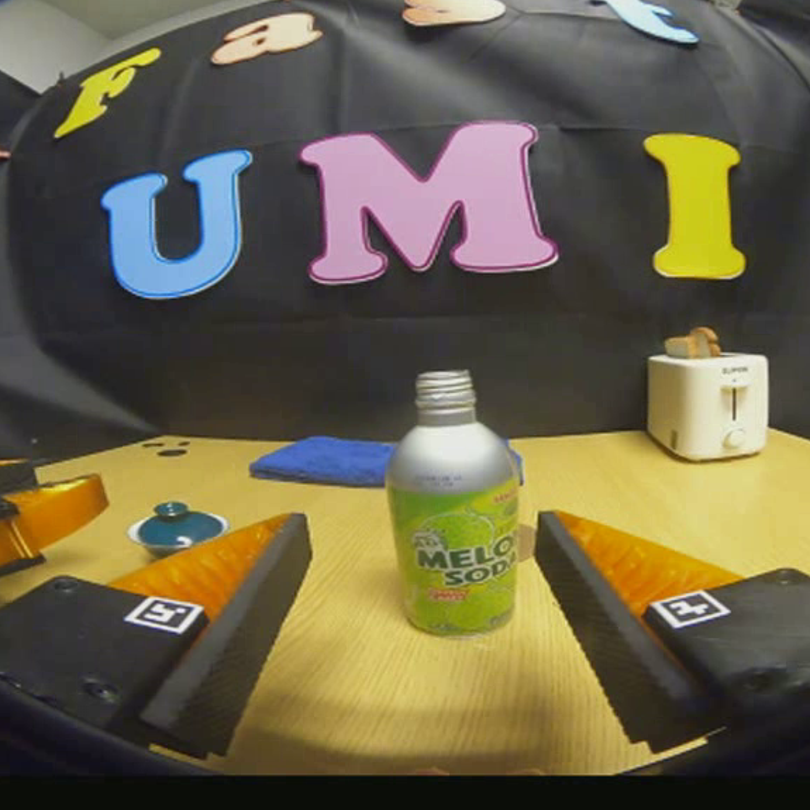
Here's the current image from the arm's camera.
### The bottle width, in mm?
Somewhere near 63 mm.

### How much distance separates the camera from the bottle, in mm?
About 200 mm from the camera.

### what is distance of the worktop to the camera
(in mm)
Maybe 305 mm.

